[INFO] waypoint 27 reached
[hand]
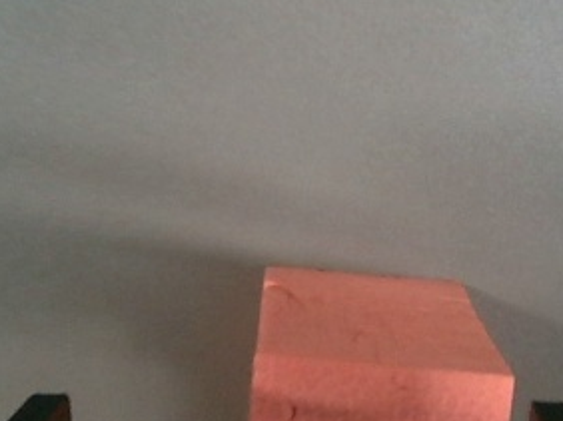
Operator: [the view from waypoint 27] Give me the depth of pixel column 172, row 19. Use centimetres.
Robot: 21.3
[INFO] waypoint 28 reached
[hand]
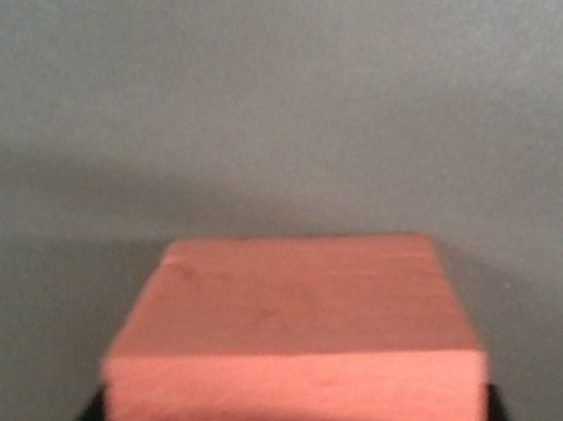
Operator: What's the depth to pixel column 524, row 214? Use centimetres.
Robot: 17.2
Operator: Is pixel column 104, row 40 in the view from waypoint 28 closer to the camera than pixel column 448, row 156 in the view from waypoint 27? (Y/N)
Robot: Y
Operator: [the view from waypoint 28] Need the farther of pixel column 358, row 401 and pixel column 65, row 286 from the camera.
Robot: pixel column 65, row 286
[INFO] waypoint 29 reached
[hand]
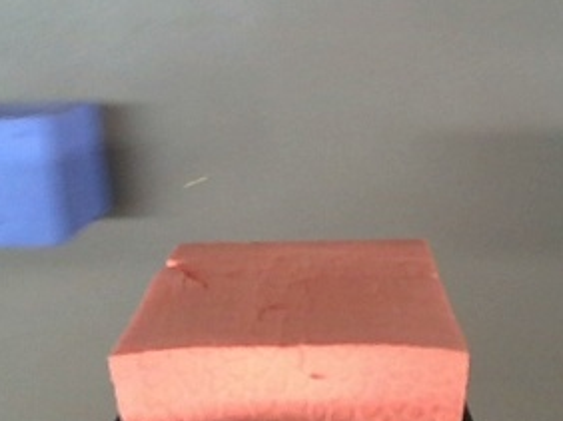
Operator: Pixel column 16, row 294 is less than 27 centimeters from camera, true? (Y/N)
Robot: N
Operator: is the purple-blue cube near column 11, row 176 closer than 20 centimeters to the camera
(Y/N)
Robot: N
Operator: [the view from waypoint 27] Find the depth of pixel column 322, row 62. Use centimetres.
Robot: 21.4
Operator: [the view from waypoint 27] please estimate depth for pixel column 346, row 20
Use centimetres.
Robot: 21.0
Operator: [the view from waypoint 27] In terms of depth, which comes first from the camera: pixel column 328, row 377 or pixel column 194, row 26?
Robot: pixel column 328, row 377
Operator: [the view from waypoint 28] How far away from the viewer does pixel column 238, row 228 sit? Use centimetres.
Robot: 17.7
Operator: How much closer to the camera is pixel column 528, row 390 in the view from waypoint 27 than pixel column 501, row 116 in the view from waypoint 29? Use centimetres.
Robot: 13.9
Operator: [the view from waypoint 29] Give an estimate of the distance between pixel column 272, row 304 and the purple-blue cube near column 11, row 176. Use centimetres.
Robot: 23.3
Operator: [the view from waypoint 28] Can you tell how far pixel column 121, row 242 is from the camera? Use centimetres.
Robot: 17.9
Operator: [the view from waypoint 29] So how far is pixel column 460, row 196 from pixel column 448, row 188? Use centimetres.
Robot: 0.7
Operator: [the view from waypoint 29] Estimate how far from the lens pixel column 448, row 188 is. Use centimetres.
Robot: 38.7
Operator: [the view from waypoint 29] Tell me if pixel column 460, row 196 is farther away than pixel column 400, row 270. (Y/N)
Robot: Y
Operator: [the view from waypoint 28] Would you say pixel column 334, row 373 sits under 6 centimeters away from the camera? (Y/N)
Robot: N
